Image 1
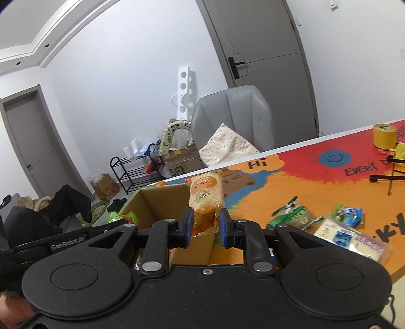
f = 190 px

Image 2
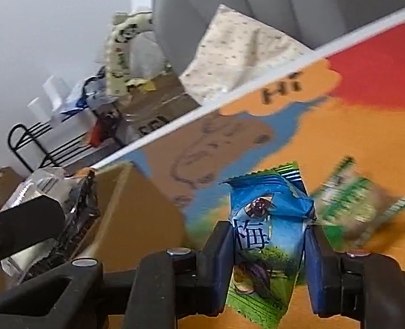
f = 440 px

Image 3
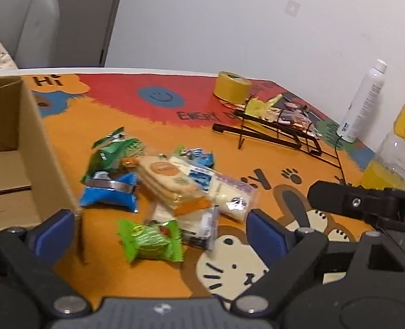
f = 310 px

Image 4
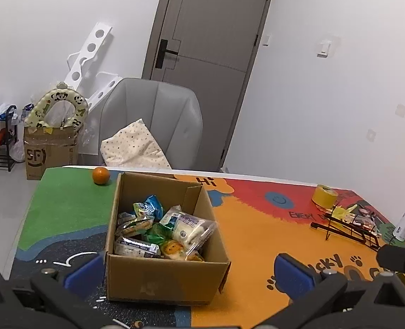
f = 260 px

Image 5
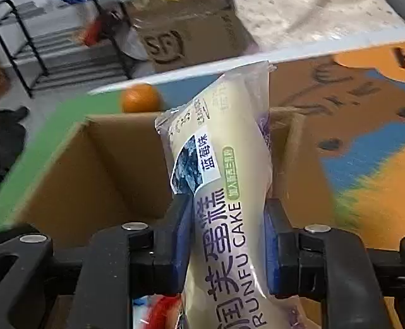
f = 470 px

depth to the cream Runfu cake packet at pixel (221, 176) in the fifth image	13.7 cm
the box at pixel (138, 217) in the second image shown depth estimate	33.6 cm
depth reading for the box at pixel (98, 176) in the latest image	33.4 cm
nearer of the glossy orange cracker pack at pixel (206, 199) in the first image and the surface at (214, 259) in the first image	The glossy orange cracker pack at pixel (206, 199) in the first image
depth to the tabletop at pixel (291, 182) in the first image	40.5 cm
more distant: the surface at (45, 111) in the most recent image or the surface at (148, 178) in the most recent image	The surface at (45, 111) in the most recent image
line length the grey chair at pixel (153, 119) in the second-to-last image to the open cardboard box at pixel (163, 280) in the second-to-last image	102.2 cm
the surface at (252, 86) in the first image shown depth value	100.6 cm
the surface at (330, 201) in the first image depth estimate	30.8 cm
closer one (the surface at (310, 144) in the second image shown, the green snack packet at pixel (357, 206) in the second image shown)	The green snack packet at pixel (357, 206) in the second image shown
